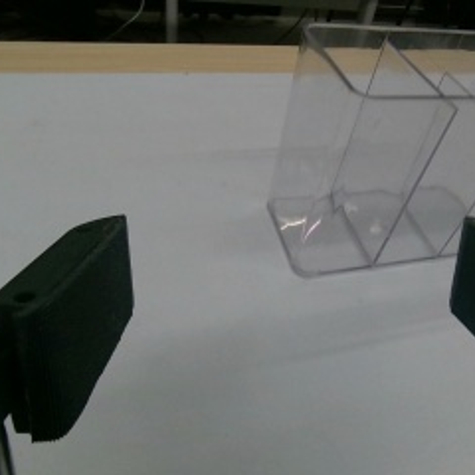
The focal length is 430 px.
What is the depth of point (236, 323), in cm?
19.6
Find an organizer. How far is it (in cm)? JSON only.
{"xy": [432, 133], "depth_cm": 18.0}
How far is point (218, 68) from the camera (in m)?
0.398
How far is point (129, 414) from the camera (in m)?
0.162
